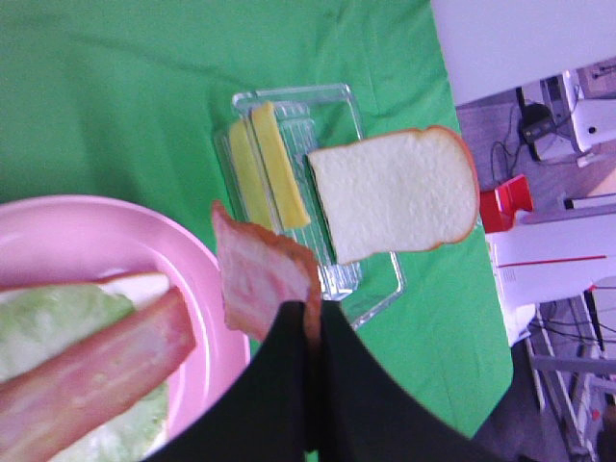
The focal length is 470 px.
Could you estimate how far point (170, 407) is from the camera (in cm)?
29.1

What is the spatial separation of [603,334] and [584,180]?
111.7cm

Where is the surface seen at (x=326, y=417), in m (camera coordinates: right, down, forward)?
(0.004, 0.036, 0.082)

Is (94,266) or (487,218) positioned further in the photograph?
(487,218)

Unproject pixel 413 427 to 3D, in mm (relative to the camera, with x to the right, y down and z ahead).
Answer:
(15, 30, 67)

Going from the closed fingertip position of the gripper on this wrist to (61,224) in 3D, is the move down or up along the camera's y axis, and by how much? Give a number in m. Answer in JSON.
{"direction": "up", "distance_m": 0.024}

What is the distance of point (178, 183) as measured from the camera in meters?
0.33

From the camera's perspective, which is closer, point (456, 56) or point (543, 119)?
point (456, 56)

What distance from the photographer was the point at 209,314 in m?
0.31

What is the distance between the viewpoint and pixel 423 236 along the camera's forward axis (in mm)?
387

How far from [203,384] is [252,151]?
0.520 feet

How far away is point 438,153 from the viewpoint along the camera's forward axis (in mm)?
370

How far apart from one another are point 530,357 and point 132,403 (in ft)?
9.31

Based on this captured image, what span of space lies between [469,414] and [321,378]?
0.57 m

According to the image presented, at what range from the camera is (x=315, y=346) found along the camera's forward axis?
0.10 metres

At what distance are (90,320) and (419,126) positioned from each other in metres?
0.47

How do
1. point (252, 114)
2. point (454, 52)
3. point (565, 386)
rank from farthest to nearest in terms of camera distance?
point (565, 386)
point (454, 52)
point (252, 114)

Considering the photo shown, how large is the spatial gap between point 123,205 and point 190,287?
0.233 ft

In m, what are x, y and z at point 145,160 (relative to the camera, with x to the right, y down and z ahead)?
(-0.107, -0.033, 0.319)

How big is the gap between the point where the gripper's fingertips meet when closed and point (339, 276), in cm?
32.0

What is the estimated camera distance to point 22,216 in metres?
0.24

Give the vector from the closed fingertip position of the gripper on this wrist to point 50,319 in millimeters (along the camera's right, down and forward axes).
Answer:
(-123, 21, 109)

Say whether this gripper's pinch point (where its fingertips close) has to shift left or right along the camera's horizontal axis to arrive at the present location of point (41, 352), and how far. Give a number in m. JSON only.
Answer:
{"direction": "left", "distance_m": 0.123}

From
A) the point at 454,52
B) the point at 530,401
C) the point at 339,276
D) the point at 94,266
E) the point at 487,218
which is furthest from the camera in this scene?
the point at 530,401

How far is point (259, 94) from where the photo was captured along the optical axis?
35.2 cm

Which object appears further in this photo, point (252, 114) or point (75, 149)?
point (252, 114)

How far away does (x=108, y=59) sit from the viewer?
31.5cm
